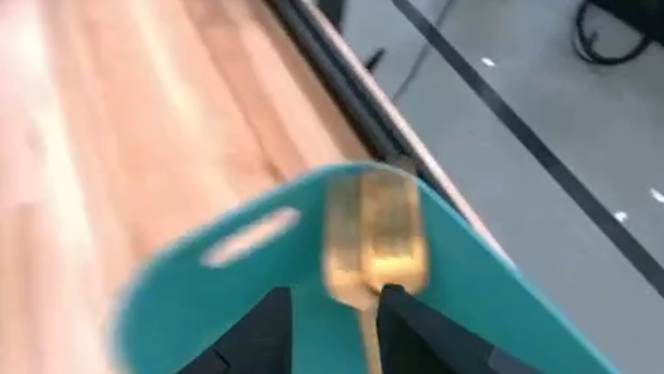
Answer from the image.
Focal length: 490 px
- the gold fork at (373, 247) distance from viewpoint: 21.3 cm
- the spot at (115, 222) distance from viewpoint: 27.7 cm
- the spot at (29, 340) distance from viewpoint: 22.8 cm
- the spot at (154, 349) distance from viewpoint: 17.3 cm
